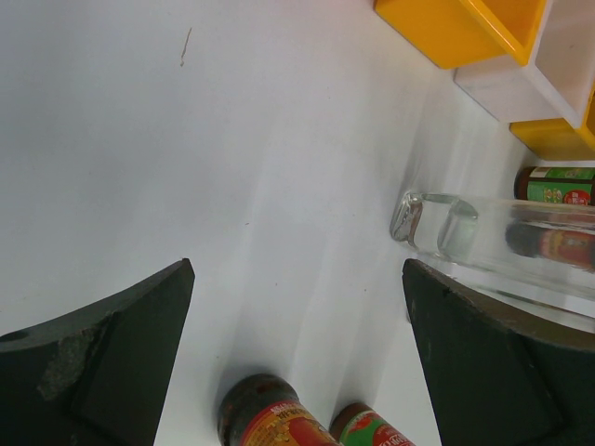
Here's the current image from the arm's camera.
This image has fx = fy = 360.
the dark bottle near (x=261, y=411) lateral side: left
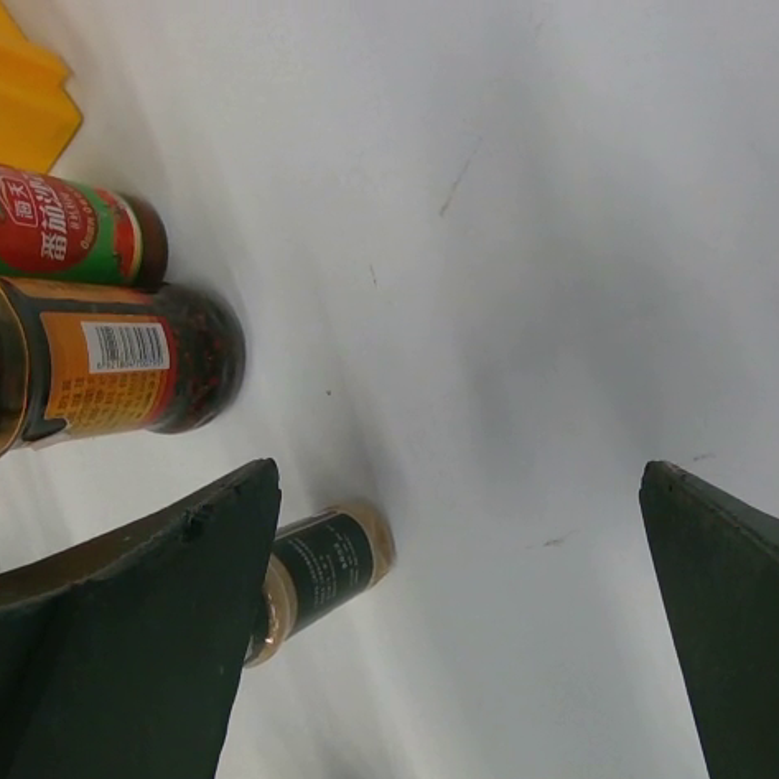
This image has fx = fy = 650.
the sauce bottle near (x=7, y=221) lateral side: left
